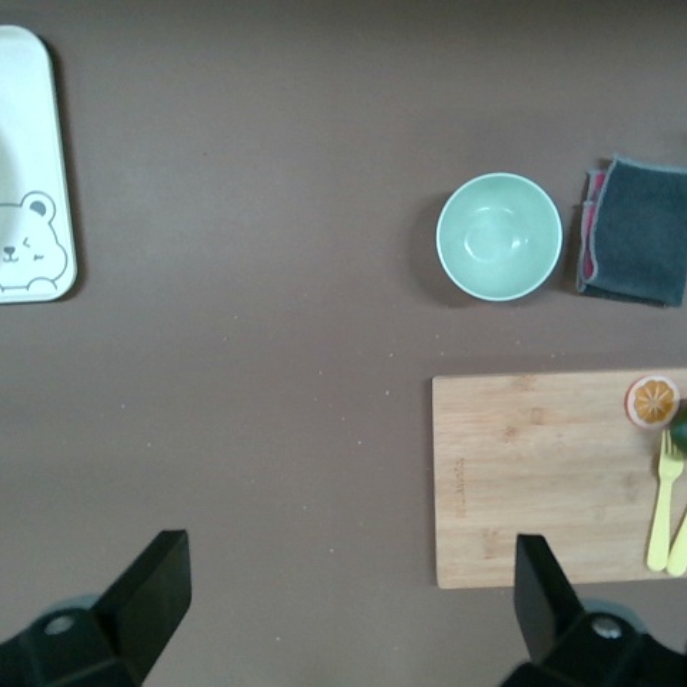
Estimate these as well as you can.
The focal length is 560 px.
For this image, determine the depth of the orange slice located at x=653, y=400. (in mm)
582 mm.

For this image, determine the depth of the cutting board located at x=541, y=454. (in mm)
591 mm.

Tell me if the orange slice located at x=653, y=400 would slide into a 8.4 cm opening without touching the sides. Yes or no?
yes

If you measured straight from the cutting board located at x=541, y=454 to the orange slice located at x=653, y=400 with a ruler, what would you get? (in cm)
Roughly 13.0 cm.

